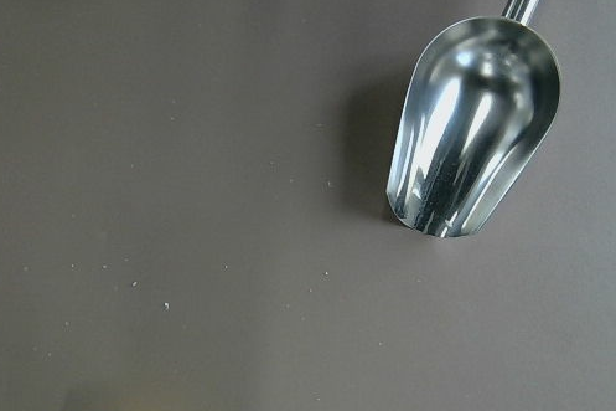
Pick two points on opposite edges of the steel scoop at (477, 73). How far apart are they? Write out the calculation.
True span ≈ 9.4 cm
Opposite edges: (420, 58), (559, 96)
Span in pixels = √((559 - 420)² + (96 - 58)²) = 144 px
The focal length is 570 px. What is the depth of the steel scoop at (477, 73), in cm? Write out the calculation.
Depth = focal length · true span / span in pixels = 570 · 9.4 / 144 = 37.2 cm
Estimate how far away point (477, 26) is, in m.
0.375
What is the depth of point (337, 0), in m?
0.422
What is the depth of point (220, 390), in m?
0.400
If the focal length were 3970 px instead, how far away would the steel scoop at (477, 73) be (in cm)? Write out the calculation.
Depth = focal length · true span / span in pixels = 3970 · 9.4 / 144 = 259.2 cm
